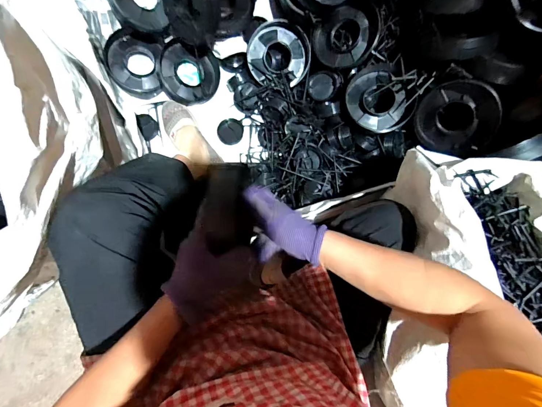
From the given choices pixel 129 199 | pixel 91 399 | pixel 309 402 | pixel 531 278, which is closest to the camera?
pixel 309 402

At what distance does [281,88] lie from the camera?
71.0cm

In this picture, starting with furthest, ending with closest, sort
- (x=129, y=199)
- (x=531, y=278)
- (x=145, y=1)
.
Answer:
(x=145, y=1) → (x=531, y=278) → (x=129, y=199)

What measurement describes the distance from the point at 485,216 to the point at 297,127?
41.8 centimetres

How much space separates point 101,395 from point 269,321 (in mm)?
216

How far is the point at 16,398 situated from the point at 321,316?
32.31 inches

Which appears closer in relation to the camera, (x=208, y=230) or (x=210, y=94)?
(x=208, y=230)

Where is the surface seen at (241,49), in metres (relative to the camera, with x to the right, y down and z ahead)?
(-0.076, -0.386, 0.727)

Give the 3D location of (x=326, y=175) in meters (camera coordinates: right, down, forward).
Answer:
(0.133, -0.068, 0.709)

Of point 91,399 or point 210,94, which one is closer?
point 91,399

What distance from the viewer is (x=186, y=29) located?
65.1cm

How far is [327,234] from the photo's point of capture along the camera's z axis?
379 mm

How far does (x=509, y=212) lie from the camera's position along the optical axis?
490 mm

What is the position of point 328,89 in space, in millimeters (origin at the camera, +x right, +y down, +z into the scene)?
(140, -281, 729)

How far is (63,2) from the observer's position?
566 millimetres

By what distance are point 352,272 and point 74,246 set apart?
0.341 meters

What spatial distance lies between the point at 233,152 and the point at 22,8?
0.467 meters

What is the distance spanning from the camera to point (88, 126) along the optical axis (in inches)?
15.46

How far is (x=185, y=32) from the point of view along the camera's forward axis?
0.658m

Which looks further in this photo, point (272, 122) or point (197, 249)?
point (272, 122)

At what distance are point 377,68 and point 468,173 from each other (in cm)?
29.8

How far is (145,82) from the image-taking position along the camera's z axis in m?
0.709

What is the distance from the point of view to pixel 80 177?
403 millimetres
